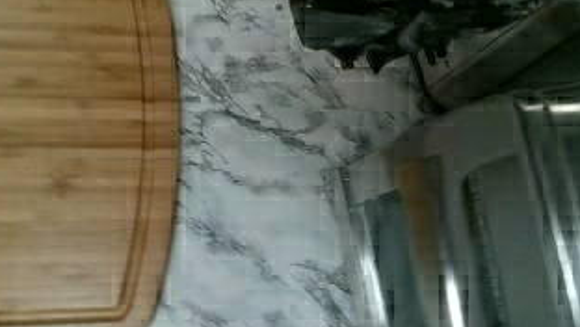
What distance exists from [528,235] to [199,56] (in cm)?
29.1

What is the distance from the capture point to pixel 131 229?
15.57 inches

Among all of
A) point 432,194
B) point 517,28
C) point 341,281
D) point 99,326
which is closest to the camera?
point 432,194

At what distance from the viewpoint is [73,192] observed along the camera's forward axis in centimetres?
39.2

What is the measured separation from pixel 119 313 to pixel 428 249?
0.239m

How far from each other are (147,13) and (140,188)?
134mm

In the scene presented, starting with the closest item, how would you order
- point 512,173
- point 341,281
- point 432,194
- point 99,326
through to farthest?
1. point 432,194
2. point 512,173
3. point 99,326
4. point 341,281

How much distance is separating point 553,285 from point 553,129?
68 millimetres

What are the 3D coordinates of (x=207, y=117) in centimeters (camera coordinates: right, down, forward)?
(-6.4, -3.5, 44.3)

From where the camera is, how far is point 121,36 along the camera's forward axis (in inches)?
16.66

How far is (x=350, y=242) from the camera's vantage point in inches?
15.65

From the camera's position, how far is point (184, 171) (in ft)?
1.411

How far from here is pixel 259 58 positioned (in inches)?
18.26

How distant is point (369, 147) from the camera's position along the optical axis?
469mm

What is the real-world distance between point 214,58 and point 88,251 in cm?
17.8

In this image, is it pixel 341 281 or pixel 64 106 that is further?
pixel 341 281

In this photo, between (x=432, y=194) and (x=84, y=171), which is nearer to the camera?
(x=432, y=194)

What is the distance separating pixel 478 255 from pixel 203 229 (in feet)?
0.774

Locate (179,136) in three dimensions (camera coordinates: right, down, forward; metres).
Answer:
(-0.084, -0.020, 0.430)

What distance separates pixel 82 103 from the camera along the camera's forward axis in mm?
406

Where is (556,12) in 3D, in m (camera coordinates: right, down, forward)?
(0.152, -0.087, 0.337)

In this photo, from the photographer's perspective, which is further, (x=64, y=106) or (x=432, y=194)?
(x=64, y=106)

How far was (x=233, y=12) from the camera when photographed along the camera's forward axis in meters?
0.467
